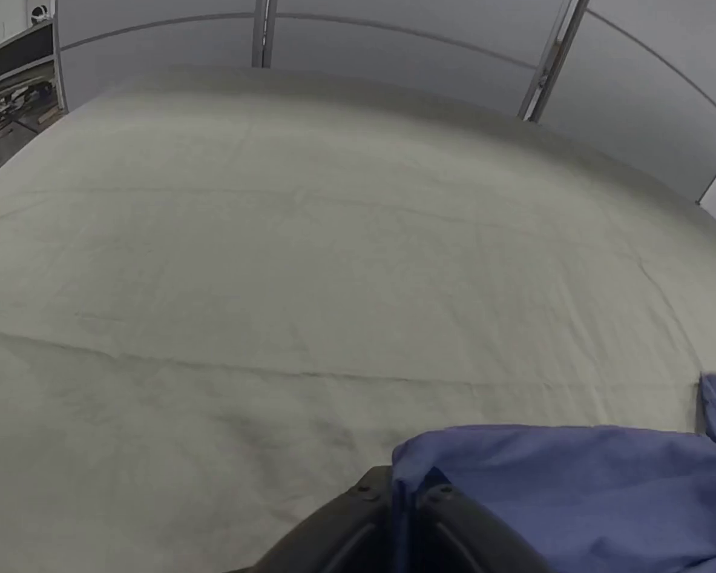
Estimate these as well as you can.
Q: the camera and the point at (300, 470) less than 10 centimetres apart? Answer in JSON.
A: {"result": false}
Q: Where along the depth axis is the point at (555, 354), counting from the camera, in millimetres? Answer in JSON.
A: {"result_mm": 268}
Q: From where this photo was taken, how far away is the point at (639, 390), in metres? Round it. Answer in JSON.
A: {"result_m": 0.25}
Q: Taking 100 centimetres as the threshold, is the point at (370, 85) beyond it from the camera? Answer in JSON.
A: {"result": false}
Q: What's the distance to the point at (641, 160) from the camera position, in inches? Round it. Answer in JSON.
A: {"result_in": 45}
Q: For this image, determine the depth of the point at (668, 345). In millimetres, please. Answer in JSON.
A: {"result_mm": 300}
